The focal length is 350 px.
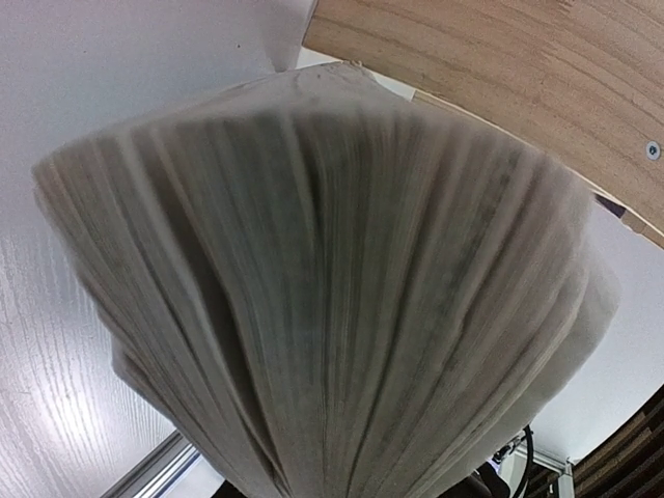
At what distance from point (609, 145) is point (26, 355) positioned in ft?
0.966

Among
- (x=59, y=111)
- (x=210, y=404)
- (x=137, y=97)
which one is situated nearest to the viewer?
(x=210, y=404)

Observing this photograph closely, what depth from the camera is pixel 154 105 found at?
0.121 m

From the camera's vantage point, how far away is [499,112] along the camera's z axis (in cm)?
16.0

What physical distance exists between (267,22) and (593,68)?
0.170 metres

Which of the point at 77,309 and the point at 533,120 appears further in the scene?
the point at 533,120

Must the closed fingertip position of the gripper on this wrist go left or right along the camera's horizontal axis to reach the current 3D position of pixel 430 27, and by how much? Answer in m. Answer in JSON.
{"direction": "right", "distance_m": 0.058}

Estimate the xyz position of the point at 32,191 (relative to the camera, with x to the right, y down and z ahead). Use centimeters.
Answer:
(-9.5, -1.7, 8.8)

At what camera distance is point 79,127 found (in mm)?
95

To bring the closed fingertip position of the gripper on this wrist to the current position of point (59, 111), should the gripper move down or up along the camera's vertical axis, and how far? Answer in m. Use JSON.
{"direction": "up", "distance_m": 0.094}

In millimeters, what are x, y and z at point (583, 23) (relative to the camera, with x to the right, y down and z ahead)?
(135, -113, 123)

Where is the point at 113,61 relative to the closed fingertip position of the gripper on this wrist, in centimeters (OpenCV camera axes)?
(-7.0, -11.3, 0.0)

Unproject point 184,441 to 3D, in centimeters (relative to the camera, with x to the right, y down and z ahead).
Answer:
(-15.1, 21.6, 32.3)

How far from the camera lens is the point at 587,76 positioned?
0.434ft

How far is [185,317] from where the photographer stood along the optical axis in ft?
0.202

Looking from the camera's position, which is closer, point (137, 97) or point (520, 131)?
point (137, 97)

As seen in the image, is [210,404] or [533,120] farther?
[533,120]

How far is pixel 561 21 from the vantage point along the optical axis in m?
0.128

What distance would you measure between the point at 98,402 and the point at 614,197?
1.039 feet

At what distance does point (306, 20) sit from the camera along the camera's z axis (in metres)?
0.178

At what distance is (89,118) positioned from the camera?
0.097 metres

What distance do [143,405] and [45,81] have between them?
0.231 m

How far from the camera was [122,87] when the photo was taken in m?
0.103

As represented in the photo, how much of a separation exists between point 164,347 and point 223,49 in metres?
0.131

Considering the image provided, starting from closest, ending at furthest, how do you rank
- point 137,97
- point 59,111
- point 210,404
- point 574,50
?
1. point 210,404
2. point 59,111
3. point 137,97
4. point 574,50

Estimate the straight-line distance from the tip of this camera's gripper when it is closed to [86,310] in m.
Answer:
0.118
